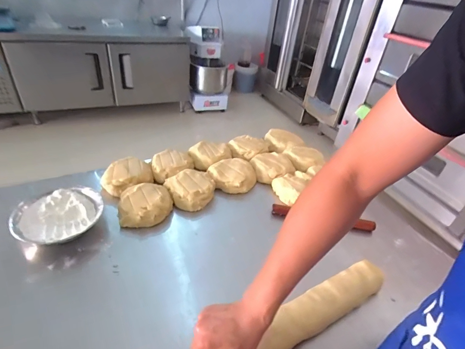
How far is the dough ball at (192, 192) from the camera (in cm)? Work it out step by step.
Edge pixels: (173, 202), (213, 180)
Real size ≈ 13.3 cm
Size in pixels = sqrt((213 - 173)^2 + (202 - 180)^2) = 46 px
Focal length ≈ 280 px
Distance from the camera = focal length * real size / size in pixels = 280 * 13.3 / 46 = 81.0 cm
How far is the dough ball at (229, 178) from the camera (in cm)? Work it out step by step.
Edge pixels: (207, 171), (255, 171)
Real size ≈ 15.1 cm
Size in pixels = 255 - 207 = 48 px
Distance from the camera = focal length * real size / size in pixels = 280 * 15.1 / 48 = 88.1 cm
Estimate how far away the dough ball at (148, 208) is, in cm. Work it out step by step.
Edge pixels: (117, 205), (172, 205)
Real size ≈ 14.9 cm
Size in pixels = 172 - 117 = 55 px
Distance from the camera = focal length * real size / size in pixels = 280 * 14.9 / 55 = 75.9 cm
